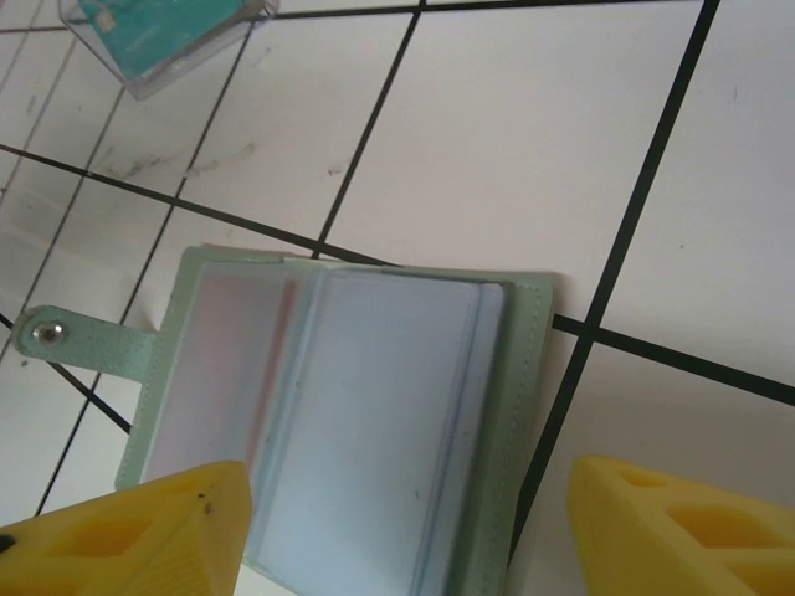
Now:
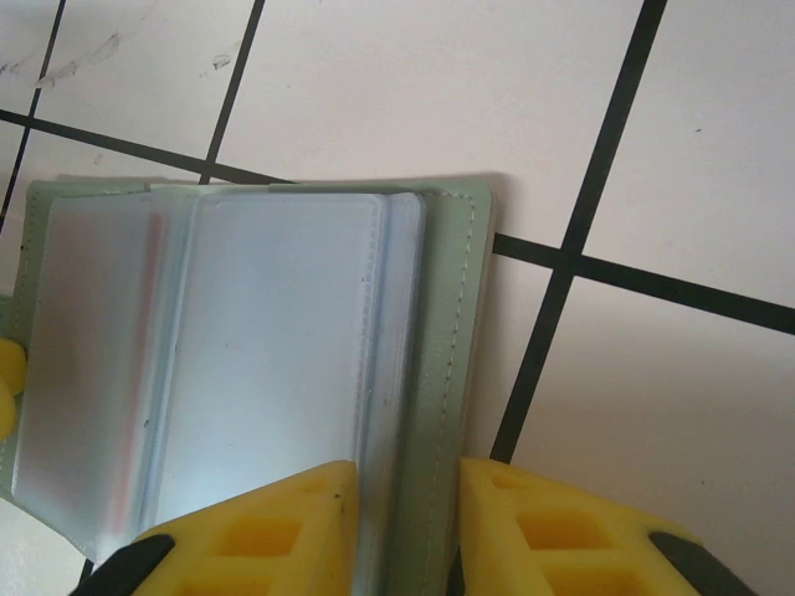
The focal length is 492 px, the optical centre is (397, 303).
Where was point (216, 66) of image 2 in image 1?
[331, 173]
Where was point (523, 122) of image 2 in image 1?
[559, 232]
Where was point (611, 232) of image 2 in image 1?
[620, 313]
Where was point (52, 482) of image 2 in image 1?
hidden
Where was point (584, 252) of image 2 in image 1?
[601, 325]
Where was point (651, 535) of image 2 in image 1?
on the gripper
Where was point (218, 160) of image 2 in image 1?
[327, 241]
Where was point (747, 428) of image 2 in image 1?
[713, 455]
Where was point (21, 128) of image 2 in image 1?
[167, 205]
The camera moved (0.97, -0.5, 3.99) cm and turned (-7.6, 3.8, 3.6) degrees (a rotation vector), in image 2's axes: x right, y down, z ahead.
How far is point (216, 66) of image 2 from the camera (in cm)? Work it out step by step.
Match in image 1: (331, 173)
Lens distortion: small
With the camera's turn undone = (331, 173) rotated by (7.6, -3.8, -3.6) degrees = (283, 104)
Shift in x = 283 − 216 = 67 px
Pixels from centre = 283 − 397 = -114 px
Depth = (focal length × move right − pixels from centre × move ahead) ÷ shift = (492 × 0.97 − (-114) × 3.99) ÷ 67 = (477.24 − (-454.86)) ÷ 67 = 932.1 ÷ 67 = 13.9 cm
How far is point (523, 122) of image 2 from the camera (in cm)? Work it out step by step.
Match in image 1: (559, 232)
Lens distortion: small
With the camera's turn undone = (559, 232) rotated by (7.6, -3.8, -3.6) degrees = (521, 157)
Shift in y = 157 − 122 = 35 px
Pixels from centre = 157 − 303 = -146 px
Depth = (focal length × move down − pixels from centre × move ahead) ÷ shift = (492 × (-0.5) − (-146) × 3.99) ÷ 35 = (-246 − (-582.54)) ÷ 35 = 336.54 ÷ 35 = 9.6 cm
